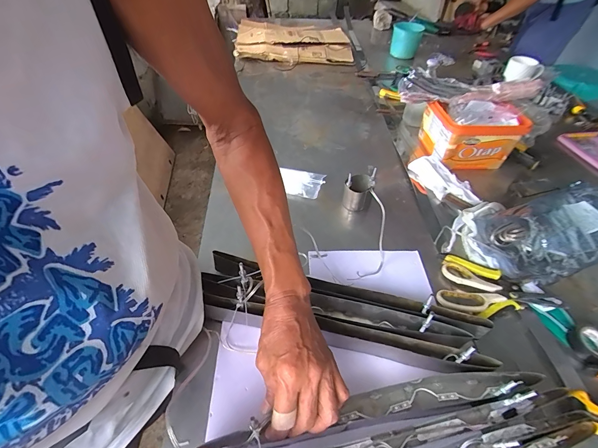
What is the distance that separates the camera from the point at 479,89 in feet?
2.496

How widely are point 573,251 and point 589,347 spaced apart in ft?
0.490

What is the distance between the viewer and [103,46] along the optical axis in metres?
0.209

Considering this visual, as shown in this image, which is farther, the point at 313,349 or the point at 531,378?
the point at 531,378

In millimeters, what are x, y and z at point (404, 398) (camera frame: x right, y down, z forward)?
(135, 223, 392)

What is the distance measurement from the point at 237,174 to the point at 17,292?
0.235 metres

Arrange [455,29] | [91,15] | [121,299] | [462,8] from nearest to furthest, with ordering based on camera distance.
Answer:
[91,15], [121,299], [455,29], [462,8]

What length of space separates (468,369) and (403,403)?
94 mm

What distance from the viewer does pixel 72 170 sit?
22.2 centimetres

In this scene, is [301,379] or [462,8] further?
[462,8]

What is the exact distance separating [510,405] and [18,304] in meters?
0.501

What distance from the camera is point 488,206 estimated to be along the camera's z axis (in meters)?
0.570

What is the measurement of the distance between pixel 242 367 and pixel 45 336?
25.1 centimetres

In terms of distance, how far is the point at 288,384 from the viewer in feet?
0.954

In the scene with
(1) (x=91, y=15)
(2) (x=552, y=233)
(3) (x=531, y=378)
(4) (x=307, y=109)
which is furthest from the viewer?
(4) (x=307, y=109)

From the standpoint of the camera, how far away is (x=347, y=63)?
1.308 m

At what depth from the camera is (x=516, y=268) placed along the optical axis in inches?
20.92

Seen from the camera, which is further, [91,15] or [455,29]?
[455,29]

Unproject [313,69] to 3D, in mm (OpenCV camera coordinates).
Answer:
(57, -630, 1247)

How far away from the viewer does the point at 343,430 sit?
1.198 feet

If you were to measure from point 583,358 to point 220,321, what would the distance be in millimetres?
517

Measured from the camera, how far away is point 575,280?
521 mm

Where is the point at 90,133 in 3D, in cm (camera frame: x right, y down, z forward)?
(-14.7, -6.4, 21.7)
